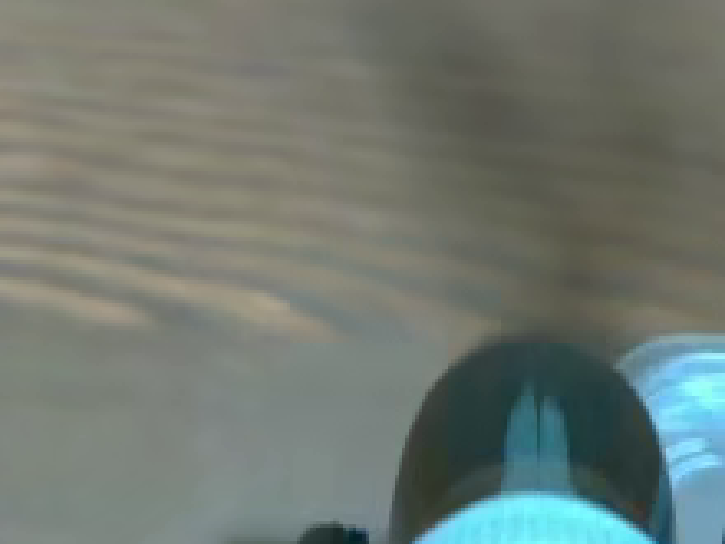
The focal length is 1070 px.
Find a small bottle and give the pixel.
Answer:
(519, 450)

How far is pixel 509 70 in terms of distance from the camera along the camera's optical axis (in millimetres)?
359

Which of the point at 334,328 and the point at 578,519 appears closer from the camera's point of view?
the point at 578,519

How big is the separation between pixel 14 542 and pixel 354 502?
0.102m

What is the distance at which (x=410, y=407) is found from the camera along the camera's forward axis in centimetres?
33.6

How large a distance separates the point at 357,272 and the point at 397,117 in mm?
54

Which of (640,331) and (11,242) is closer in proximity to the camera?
(640,331)

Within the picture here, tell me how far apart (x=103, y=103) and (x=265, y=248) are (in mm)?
76

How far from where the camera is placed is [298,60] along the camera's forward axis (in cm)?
36.8

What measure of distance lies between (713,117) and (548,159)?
5.8 cm

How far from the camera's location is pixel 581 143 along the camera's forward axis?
350 millimetres

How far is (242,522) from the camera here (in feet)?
1.100

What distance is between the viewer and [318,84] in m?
0.365

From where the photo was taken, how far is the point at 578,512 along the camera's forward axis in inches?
3.42

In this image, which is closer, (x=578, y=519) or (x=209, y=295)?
(x=578, y=519)

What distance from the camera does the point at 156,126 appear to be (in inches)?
14.48

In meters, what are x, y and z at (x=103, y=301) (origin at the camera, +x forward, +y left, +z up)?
(0.356, 0.081, -0.009)

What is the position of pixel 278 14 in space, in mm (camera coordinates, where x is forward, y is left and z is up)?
(373, 28, 89)
